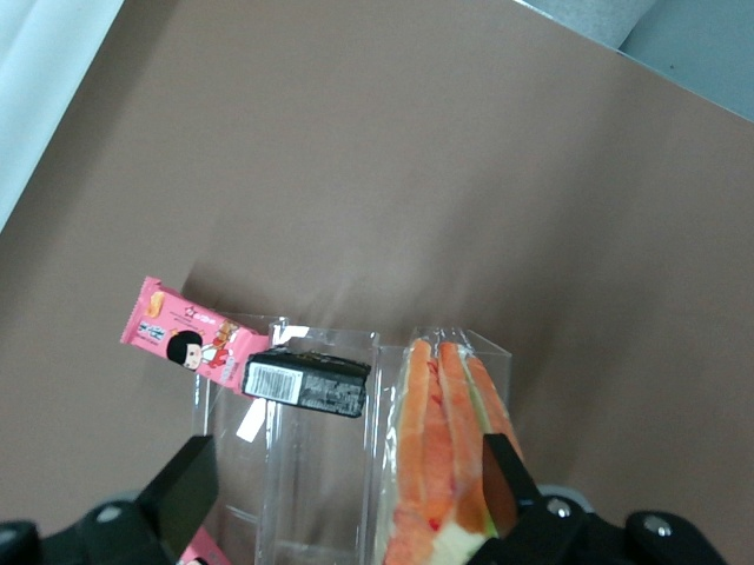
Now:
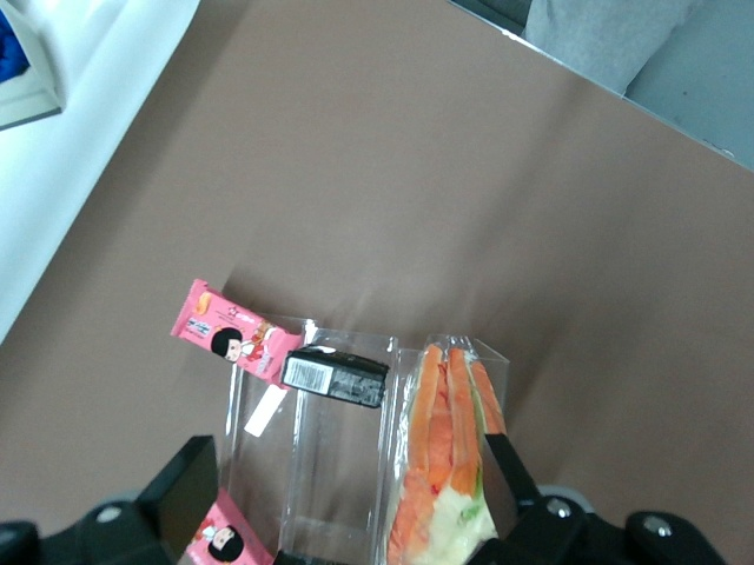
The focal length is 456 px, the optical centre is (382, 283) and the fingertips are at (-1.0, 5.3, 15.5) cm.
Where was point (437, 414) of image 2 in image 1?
[430, 422]
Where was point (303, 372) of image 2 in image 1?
[267, 379]
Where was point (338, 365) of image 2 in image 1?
[309, 369]
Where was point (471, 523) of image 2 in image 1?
out of view
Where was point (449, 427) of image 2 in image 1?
[443, 442]
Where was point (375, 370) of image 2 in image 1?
[353, 372]
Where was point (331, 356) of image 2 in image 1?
[301, 358]
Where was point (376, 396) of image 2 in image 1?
[355, 403]
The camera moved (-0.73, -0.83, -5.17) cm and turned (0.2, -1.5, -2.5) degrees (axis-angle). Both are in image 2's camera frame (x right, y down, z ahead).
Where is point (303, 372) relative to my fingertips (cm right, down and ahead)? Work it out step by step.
In image 1: (267, 379)
Lens distortion: small
With the camera's turn undone = (267, 379) rotated by (-0.2, 1.5, 2.5) degrees = (275, 375)
Shift in x = 275 - 303 = -28 px
Pixels from centre = 275 - 382 = -107 px
Depth = (focal length × move right - pixels from centre × move ahead) / shift = (456 × (-0.73) - (-107) × (-5.17)) / (-28) = (-332.88 - 553.19) / (-28) = -886.07 / (-28) = 31.6 cm
Right of the camera = (x - centre x) × depth / focal length = (303 - 382) × 31.6 / 456 = -5.5 cm
Down from the camera = (y - centre y) × depth / focal length = (372 - 283) × 31.6 / 456 = 6.2 cm
Offset = (right, down, depth) - fingertips = (-5.5, 6.2, 31.6) - (-1.0, 5.3, 15.5) = (-4.5, 0.9, 16.1) cm
Is that point where the fingertips would close? no
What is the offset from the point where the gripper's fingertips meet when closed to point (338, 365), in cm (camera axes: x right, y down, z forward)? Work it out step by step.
In image 1: (309, 369)
Lens distortion: small
With the camera's turn undone = (309, 369) rotated by (-0.2, 1.5, 2.5) degrees = (317, 367)
Shift in x = 317 - 338 = -21 px
Pixels from centre = 317 - 382 = -65 px
Depth = (focal length × move right - pixels from centre × move ahead) / shift = (456 × (-0.73) - (-65) × (-5.17)) / (-21) = (-332.88 - 336.05) / (-21) = -668.93 / (-21) = 31.9 cm
Right of the camera = (x - centre x) × depth / focal length = (338 - 382) × 31.9 / 456 = -3.1 cm
Down from the camera = (y - centre y) × depth / focal length = (365 - 283) × 31.9 / 456 = 5.7 cm
Offset = (right, down, depth) - fingertips = (-3.1, 5.7, 31.9) - (-1.0, 5.3, 15.5) = (-2.1, 0.4, 16.4) cm
Is that point where the fingertips would close? no
